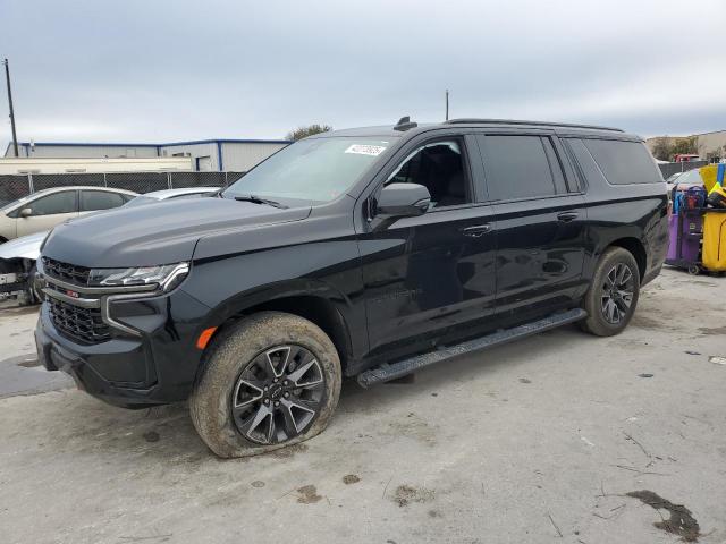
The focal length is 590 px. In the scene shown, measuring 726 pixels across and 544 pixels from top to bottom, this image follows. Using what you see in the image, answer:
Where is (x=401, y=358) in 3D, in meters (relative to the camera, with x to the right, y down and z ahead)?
(0.25, 0.58, 3.93)

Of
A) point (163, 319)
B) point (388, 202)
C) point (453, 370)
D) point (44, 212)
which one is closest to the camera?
point (163, 319)

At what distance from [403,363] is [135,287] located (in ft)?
5.80

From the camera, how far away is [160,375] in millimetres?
2945

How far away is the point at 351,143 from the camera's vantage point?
420 cm

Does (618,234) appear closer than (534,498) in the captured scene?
No

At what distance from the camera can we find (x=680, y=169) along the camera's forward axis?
104ft

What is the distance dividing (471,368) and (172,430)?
91.3 inches

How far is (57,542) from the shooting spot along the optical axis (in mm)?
2623

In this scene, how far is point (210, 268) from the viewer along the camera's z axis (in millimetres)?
3006

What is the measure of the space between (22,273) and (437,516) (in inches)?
240

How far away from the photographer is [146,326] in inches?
113

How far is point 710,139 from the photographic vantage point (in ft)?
228

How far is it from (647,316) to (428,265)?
3.63 metres

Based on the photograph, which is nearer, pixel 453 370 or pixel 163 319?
pixel 163 319

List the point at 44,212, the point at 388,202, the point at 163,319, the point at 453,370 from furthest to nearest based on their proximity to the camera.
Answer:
the point at 44,212
the point at 453,370
the point at 388,202
the point at 163,319

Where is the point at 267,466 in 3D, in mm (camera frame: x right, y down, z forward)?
(-527, 1070, 3248)

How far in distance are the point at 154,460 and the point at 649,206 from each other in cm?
476

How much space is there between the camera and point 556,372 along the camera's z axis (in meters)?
4.64

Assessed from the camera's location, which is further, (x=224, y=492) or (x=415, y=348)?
(x=415, y=348)

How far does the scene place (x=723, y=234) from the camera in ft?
26.6

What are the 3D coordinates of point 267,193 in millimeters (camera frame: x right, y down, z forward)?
(-662, -544, 4078)

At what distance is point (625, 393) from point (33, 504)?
3721 mm
